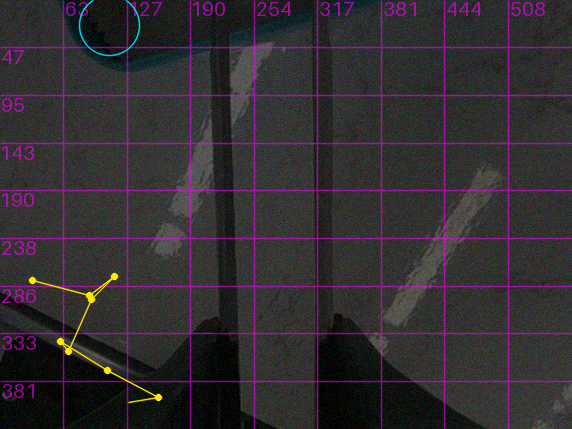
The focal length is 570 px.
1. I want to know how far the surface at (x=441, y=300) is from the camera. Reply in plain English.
In camera coordinates, the surface at (x=441, y=300) has a depth of 30.2 centimeters.
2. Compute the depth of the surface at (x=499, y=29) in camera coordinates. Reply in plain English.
From where the picture was taken, the surface at (x=499, y=29) is about 26.3 centimeters away.
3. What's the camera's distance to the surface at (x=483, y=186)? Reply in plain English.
In this image, the depth of the surface at (x=483, y=186) is roughly 28.3 centimeters.
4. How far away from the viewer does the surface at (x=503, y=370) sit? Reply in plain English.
Measured from the camera, the surface at (x=503, y=370) is 31.0 centimeters away.
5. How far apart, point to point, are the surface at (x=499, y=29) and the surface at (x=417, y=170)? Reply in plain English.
The actual distance between the surface at (x=499, y=29) and the surface at (x=417, y=170) is close to 7.3 centimeters.
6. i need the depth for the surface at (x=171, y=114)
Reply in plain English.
The z-distance from the camera to the surface at (x=171, y=114) is 28.8 centimeters.
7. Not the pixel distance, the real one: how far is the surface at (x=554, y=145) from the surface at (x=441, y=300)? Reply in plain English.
The surface at (x=554, y=145) and the surface at (x=441, y=300) are 9.6 centimeters apart.
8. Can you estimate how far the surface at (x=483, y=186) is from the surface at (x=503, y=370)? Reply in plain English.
distance from the surface at (x=503, y=370) to the surface at (x=483, y=186) is roughly 10.8 centimeters
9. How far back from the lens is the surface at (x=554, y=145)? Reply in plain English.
From the lens, the surface at (x=554, y=145) is about 27.4 centimeters away.
